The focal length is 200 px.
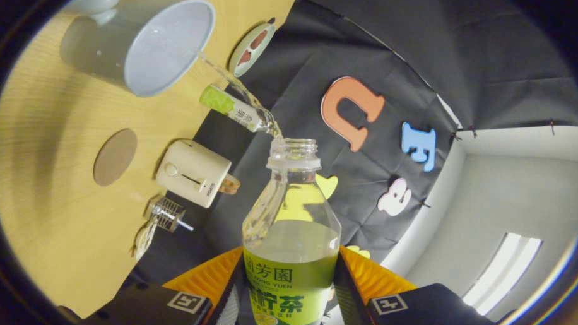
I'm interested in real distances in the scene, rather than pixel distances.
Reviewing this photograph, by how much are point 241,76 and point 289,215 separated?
0.707 meters

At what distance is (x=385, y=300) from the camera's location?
0.194ft

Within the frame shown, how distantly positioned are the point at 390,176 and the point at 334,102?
53.6 cm

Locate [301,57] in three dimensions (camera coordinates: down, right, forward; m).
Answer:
(-0.476, 0.048, 0.703)

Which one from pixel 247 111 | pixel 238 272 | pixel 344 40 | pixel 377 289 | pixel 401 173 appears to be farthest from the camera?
pixel 401 173

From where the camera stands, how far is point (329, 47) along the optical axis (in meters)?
0.714

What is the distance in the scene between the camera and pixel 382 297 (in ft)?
0.203

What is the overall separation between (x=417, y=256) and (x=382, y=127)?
127.5 centimetres

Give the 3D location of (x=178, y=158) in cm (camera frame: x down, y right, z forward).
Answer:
(-1.2, -26.6, 44.0)

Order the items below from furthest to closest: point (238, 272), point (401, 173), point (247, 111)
1. point (401, 173)
2. point (247, 111)
3. point (238, 272)

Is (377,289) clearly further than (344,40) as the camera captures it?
No

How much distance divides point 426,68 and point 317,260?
1.135 meters

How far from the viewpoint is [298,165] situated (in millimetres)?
109

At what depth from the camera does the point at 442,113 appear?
1002mm

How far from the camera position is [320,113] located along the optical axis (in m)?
0.793

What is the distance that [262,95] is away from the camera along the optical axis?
27.90 inches

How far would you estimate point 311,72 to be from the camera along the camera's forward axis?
2.402 feet

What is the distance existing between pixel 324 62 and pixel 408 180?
85.9 cm

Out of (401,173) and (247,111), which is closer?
(247,111)

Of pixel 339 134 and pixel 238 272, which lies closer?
pixel 238 272

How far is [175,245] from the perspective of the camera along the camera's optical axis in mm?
732

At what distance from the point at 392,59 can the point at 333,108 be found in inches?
18.89

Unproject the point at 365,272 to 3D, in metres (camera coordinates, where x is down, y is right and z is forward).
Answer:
(0.071, 0.043, 0.093)
